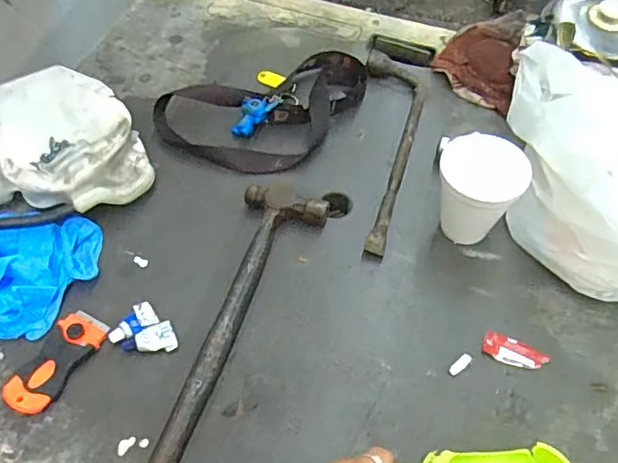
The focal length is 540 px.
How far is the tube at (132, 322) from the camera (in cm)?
49.4
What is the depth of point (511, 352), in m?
0.473
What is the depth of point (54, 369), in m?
0.468
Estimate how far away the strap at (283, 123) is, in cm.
63.3
